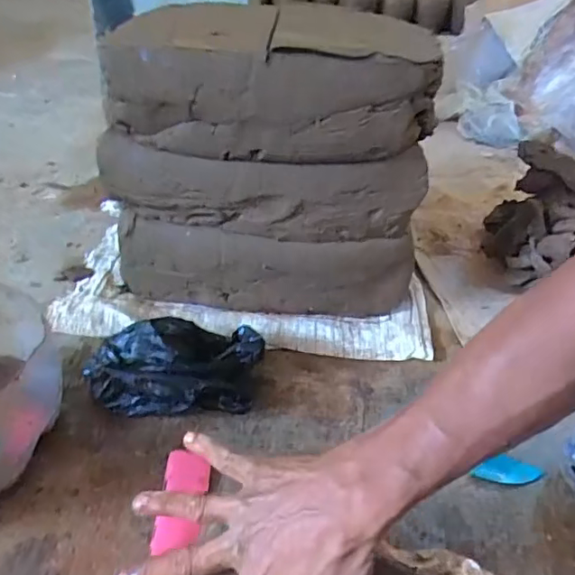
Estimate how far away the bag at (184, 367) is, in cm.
65.1
